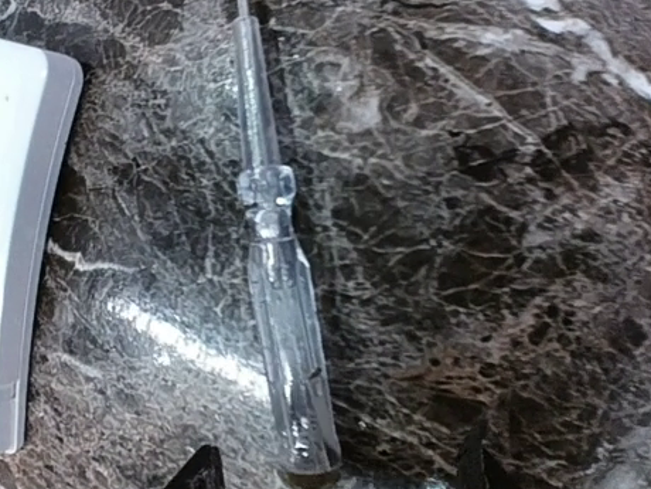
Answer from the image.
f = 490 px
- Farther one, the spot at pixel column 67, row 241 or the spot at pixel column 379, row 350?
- the spot at pixel column 67, row 241
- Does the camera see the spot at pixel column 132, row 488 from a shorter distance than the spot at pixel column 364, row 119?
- no
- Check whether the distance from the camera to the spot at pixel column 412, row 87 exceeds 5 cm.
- yes
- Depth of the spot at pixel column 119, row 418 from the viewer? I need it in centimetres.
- roughly 13.0 cm
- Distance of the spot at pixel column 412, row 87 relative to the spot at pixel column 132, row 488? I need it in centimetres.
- roughly 14.0 cm
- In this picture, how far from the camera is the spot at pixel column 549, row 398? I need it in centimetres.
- roughly 9.9 cm
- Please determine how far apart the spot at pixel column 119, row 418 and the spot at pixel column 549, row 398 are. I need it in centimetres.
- roughly 11.7 cm
